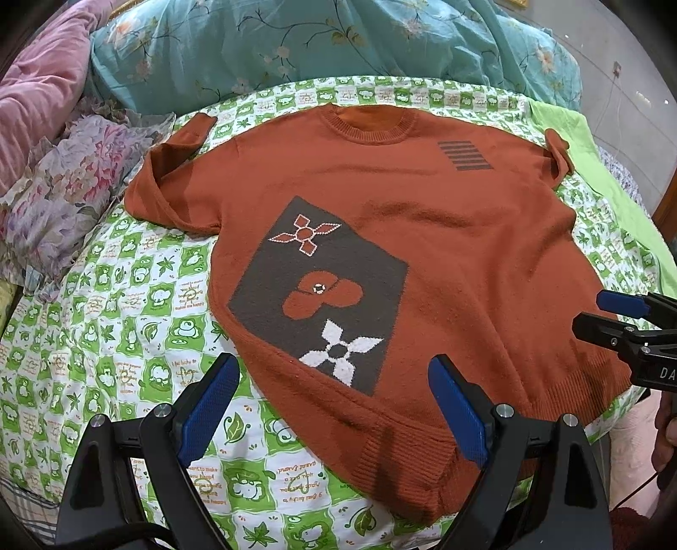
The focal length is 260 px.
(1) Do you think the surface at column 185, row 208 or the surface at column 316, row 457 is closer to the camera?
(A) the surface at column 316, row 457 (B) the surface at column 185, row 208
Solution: (A) the surface at column 316, row 457
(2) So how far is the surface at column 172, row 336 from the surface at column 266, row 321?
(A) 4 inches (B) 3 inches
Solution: (A) 4 inches
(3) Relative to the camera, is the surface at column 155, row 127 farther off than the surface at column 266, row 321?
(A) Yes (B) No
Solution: (A) Yes
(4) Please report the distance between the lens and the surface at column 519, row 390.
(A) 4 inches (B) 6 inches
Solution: (B) 6 inches
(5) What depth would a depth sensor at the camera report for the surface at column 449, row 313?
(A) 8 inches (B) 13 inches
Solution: (A) 8 inches
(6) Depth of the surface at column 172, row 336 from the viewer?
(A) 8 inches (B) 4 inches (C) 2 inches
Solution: (A) 8 inches
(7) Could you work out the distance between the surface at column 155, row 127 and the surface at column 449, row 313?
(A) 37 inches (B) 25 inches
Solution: (B) 25 inches
